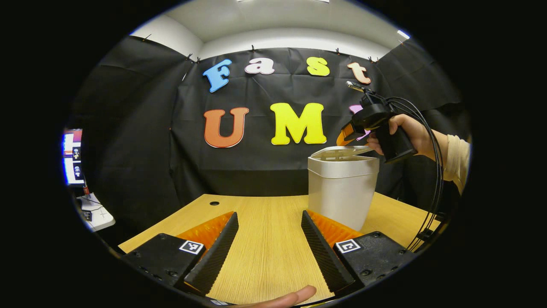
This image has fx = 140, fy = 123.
When the point at 274,165 and the wooden desk at pixel 265,240 are compared by distance to the camera, the closer is the wooden desk at pixel 265,240.
From where the picture was taken, the point at 231,99 is about 31.3 inches away.
Relative to the camera, the point at 163,119 sits at a depth of 25.3 inches.
Straight-line distance, the point at 274,165 to the wooden desk at pixel 265,240: 19.6 inches.
Measured point to point, the point at 231,99 and the point at 283,182 are 27.0 inches apart.
